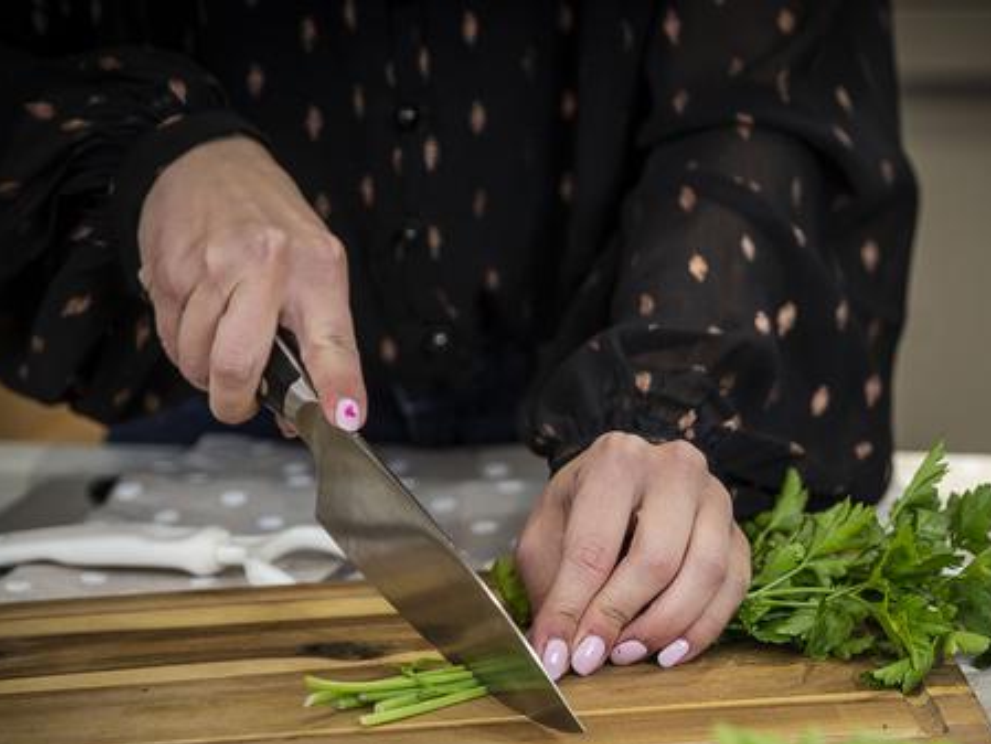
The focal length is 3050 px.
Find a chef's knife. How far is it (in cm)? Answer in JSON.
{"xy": [409, 555], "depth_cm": 128.5}
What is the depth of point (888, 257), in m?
1.654
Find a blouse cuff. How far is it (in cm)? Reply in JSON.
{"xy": [672, 424], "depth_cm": 143.4}
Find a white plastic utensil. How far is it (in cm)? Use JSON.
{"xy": [148, 550], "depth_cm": 147.8}
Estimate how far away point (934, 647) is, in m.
1.302
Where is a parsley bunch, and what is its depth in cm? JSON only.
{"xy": [883, 581], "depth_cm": 131.4}
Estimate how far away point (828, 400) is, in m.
1.586
